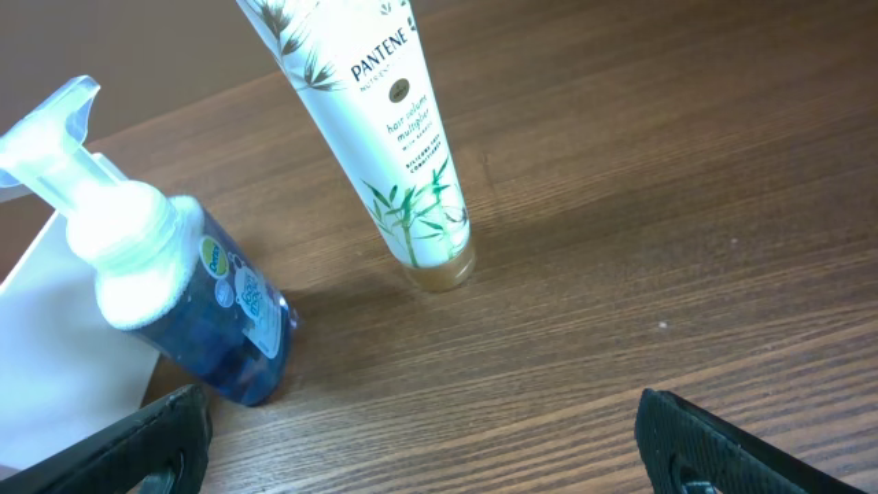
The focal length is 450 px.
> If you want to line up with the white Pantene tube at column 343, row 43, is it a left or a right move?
Going by the photo, left.
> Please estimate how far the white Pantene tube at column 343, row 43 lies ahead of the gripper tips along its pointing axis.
Approx. 3.8 inches.
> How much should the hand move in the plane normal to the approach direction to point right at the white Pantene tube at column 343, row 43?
You'd move 1.3 inches to the left and 2.8 inches up.
